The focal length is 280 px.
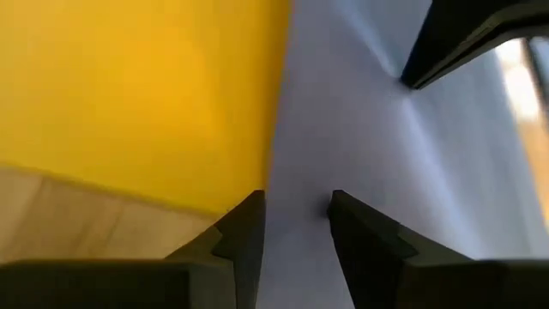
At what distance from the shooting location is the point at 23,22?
11.2 cm

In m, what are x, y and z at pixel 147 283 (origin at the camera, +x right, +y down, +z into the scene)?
(-0.015, 0.015, 0.033)

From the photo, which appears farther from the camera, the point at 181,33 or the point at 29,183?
the point at 181,33

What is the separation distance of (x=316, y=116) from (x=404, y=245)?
0.097 m

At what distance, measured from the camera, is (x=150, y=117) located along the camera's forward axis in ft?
0.395

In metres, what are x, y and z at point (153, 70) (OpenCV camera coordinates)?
(-0.056, -0.039, 0.127)

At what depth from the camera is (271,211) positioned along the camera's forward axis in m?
0.125

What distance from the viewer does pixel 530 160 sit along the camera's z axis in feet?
0.748

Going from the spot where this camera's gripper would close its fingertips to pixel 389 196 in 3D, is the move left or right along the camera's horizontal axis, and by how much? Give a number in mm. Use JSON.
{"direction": "right", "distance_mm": 54}

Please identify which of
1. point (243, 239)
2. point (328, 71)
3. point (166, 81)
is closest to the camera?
point (243, 239)

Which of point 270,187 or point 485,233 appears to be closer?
point 270,187

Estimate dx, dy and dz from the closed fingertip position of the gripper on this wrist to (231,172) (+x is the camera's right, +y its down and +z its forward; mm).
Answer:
(-30, -11, 16)

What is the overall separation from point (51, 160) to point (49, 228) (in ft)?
0.083

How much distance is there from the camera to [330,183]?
14.1 centimetres

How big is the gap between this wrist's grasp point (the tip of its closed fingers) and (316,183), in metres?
0.031

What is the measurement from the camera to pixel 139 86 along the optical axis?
122 mm

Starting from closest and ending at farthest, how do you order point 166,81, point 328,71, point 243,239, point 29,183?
point 243,239 → point 29,183 → point 166,81 → point 328,71

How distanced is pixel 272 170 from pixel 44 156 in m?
0.090

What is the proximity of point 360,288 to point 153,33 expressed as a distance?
0.138 m

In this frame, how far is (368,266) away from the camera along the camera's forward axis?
0.240 ft

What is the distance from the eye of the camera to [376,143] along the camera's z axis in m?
0.162

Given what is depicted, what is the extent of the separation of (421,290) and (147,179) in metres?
0.101

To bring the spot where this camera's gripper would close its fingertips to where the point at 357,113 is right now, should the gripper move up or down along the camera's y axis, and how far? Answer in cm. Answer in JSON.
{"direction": "up", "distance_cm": 4.3}

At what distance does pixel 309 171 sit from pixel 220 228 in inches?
2.97

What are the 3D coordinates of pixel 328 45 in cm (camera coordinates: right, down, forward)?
(3.4, -6.9, 17.2)

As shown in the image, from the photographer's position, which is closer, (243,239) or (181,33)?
(243,239)

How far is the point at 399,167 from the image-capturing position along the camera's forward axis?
0.537ft
